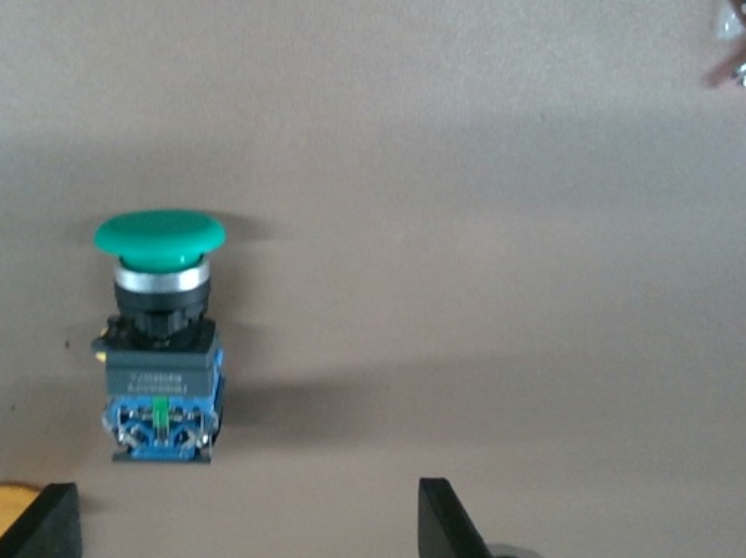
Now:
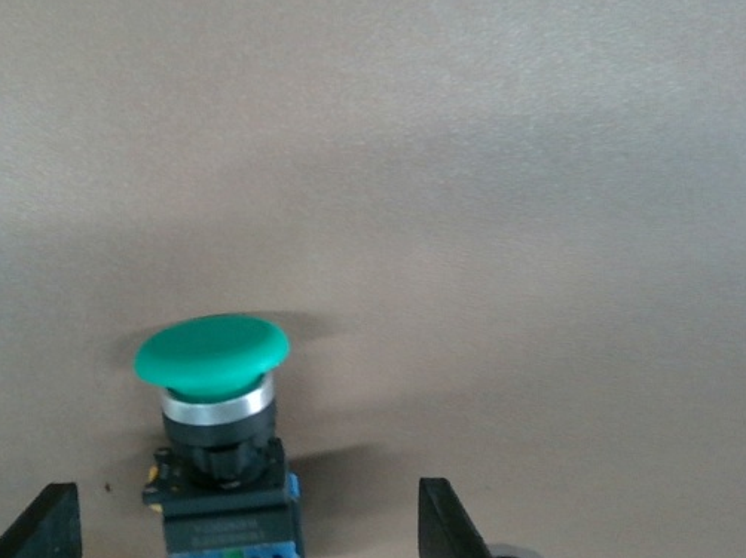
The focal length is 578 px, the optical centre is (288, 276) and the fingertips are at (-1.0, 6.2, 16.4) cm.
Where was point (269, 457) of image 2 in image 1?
[201, 332]
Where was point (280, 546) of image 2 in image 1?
[199, 401]
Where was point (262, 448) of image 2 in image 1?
[193, 320]
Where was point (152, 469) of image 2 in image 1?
[103, 329]
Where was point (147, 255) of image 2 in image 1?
[119, 153]
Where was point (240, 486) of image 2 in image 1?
[170, 346]
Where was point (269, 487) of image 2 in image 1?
[195, 351]
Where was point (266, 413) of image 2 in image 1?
[200, 290]
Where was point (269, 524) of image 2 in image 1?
[192, 381]
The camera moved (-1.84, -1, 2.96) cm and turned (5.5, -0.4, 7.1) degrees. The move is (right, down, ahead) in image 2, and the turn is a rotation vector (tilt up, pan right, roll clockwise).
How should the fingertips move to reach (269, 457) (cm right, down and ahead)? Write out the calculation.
Same point in image 1: (201, 332)
Lens distortion: small
With the camera's turn undone = (201, 332) rotated by (-5.5, 0.4, -7.1) degrees = (215, 399)
Shift in y = 399 - 457 = -58 px
Pixels from centre = 399 - 276 = 123 px
Depth = (focal length * move down - pixels from centre * move ahead) / shift = (578 * (-1) - 123 * 2.96) / (-58) = (-578 - 364.08) / (-58) = -942.08 / (-58) = 16.2 cm
Right of the camera = (x - centre x) * depth / focal length = (269 - 288) * 16.2 / 578 = -0.5 cm
Down from the camera = (y - centre y) * depth / focal length = (457 - 276) * 16.2 / 578 = 5.1 cm
Offset = (right, down, depth) - fingertips = (-0.5, 5.1, 16.2) - (-1.0, 6.2, 16.4) = (0.5, -1.1, -0.2) cm
Is that point where the fingertips would close? maybe
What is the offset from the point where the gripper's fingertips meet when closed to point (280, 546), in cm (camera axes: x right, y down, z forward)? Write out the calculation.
Same point in image 1: (199, 401)
Lens distortion: small
With the camera's turn undone = (199, 401) rotated by (-5.5, 0.4, -7.1) degrees = (221, 470)
Shift in y = 470 - 546 = -76 px
Pixels from centre = 470 - 276 = 194 px
Depth = (focal length * move down - pixels from centre * move ahead) / shift = (578 * (-1) - 194 * 2.96) / (-76) = (-578 - 574.24) / (-76) = -1152.24 / (-76) = 15.2 cm
Right of the camera = (x - centre x) * depth / focal length = (280 - 288) * 15.2 / 578 = -0.2 cm
Down from the camera = (y - centre y) * depth / focal length = (546 - 276) * 15.2 / 578 = 7.1 cm
Offset = (right, down, depth) - fingertips = (-0.2, 7.1, 15.2) - (-1.0, 6.2, 16.4) = (0.8, 0.9, -1.2) cm
Is that point where the fingertips would close? yes
